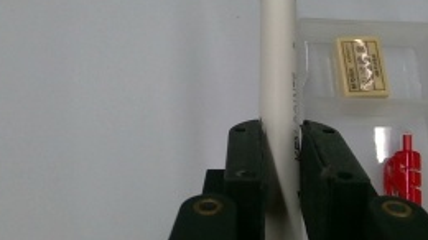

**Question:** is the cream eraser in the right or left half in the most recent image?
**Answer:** right

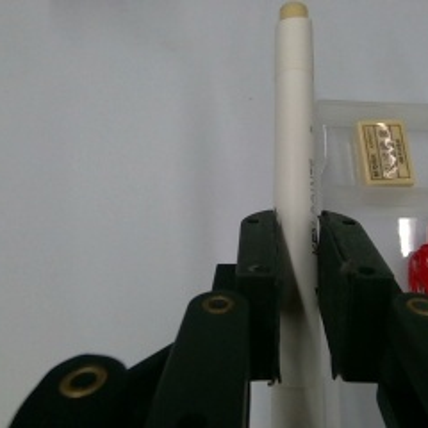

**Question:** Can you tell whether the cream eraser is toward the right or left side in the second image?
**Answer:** right

